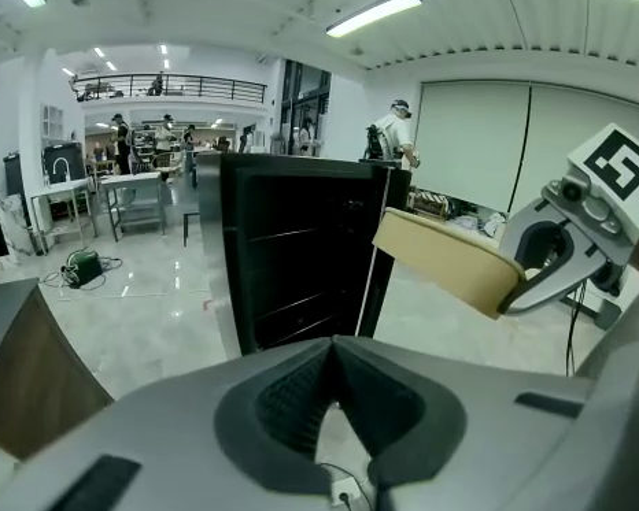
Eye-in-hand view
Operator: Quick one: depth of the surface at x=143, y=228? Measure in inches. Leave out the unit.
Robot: 102.1
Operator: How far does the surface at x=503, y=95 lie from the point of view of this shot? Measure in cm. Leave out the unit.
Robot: 175.6
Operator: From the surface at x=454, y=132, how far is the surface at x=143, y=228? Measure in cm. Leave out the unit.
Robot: 498.9
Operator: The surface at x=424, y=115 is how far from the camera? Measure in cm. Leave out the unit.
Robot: 278.0
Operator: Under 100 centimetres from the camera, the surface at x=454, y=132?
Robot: no
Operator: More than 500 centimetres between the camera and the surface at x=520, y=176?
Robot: no
